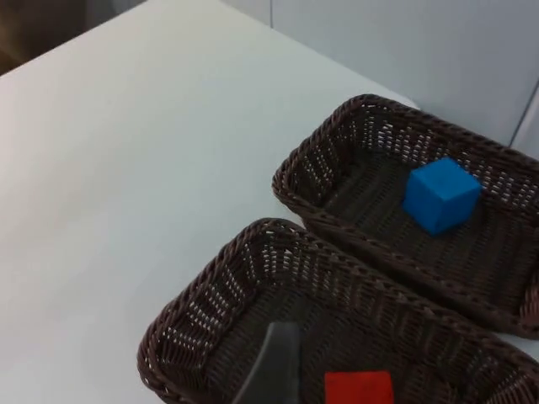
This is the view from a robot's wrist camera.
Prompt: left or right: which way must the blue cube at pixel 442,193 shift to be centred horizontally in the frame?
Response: Left

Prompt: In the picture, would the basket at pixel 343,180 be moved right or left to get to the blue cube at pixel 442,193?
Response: Right

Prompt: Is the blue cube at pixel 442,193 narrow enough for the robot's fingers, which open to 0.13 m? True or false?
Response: True

